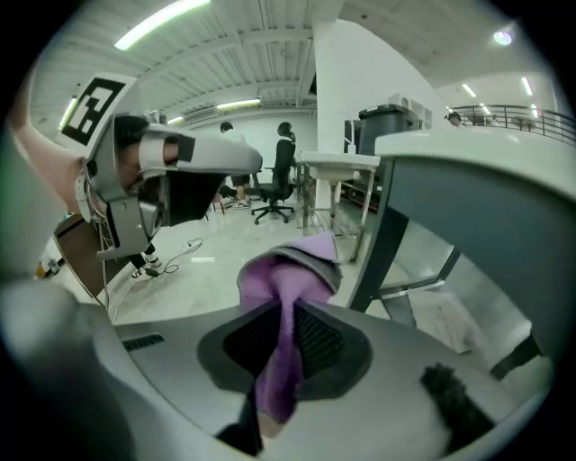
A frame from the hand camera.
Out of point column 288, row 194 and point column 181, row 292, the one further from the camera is point column 288, row 194.
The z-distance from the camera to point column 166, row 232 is 1.6m.
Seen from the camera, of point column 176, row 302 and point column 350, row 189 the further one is point column 350, row 189.
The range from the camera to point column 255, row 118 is 3.5m.
